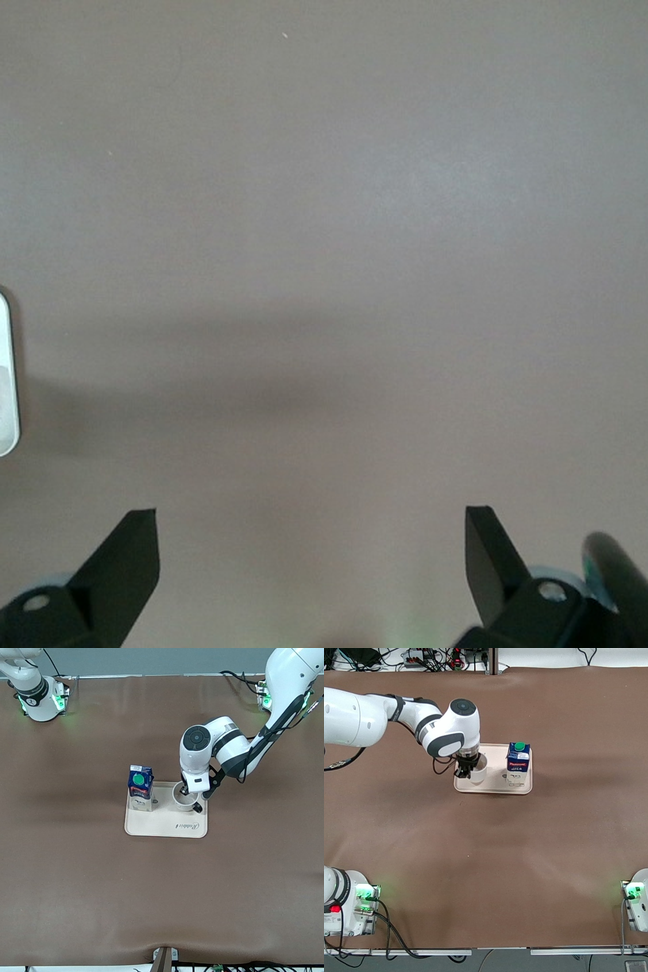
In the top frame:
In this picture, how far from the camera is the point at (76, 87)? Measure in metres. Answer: Roughly 0.600 metres.
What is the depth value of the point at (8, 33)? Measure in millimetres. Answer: 597 millimetres.
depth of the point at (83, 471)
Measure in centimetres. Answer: The depth is 67.5 centimetres.
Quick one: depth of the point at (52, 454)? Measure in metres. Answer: Somewhere near 0.674 metres.
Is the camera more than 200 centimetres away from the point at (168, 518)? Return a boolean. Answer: False
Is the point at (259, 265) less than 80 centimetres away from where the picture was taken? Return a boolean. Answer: True
